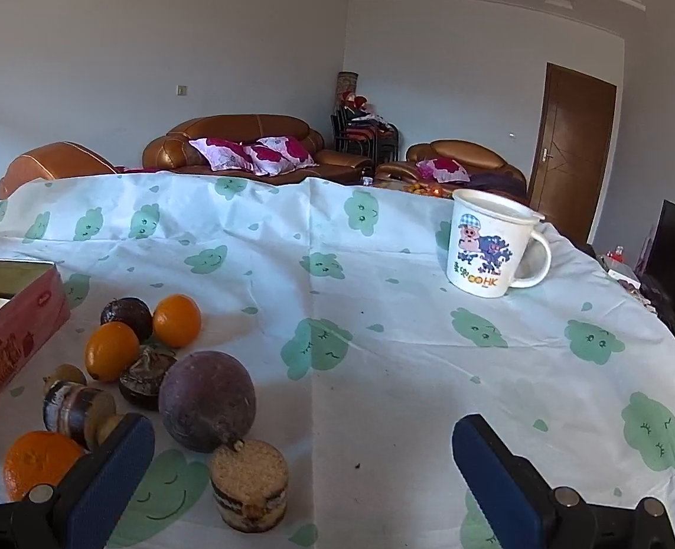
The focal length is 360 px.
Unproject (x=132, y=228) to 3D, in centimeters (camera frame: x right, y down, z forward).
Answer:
(-26.6, -6.7, 41.9)

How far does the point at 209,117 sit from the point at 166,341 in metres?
3.054

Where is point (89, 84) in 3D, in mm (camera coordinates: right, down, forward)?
(-1677, -1412, 1852)

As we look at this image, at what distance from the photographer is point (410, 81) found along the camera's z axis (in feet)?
13.060

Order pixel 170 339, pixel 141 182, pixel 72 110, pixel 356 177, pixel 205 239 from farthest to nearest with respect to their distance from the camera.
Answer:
pixel 356 177, pixel 72 110, pixel 141 182, pixel 205 239, pixel 170 339

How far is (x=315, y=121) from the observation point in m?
4.194

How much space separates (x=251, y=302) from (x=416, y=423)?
0.558 ft

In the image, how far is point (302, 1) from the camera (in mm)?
3295

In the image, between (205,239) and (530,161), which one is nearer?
(205,239)

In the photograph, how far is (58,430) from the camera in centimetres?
12.7

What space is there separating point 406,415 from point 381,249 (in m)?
0.264

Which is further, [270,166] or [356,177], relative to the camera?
[356,177]

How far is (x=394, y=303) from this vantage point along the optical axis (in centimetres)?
32.8

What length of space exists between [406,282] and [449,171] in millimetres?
3282

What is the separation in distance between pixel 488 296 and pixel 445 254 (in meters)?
0.088

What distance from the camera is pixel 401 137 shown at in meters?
4.271

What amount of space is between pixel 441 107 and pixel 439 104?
39mm

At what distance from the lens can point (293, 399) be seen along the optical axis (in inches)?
7.94

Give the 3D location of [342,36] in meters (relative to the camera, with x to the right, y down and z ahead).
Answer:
(0.141, -3.178, 4.091)

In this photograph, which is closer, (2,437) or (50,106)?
(2,437)

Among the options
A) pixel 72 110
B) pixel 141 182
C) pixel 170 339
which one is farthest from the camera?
pixel 72 110

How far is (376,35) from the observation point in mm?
3959

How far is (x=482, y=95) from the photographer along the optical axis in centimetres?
364.5
